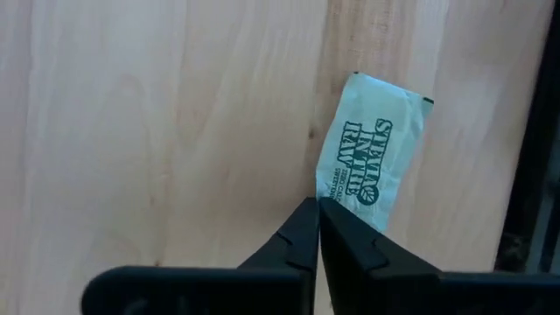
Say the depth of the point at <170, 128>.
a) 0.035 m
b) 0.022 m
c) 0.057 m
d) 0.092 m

d

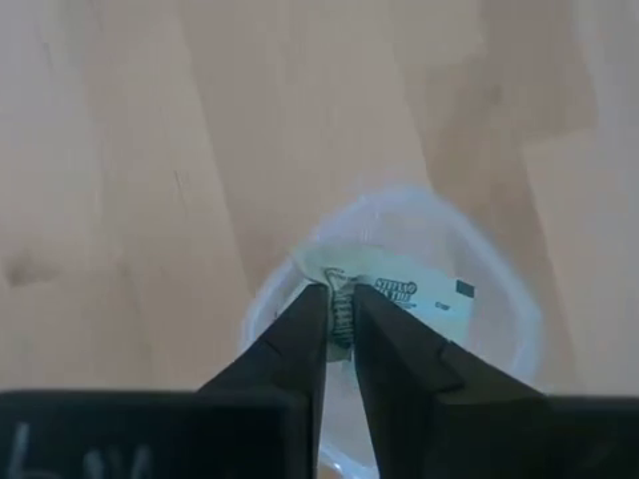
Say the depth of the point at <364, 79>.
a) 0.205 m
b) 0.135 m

a

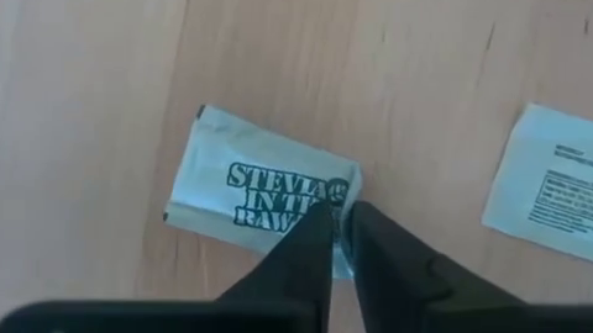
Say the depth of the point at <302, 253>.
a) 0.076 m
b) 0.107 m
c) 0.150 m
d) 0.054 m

a

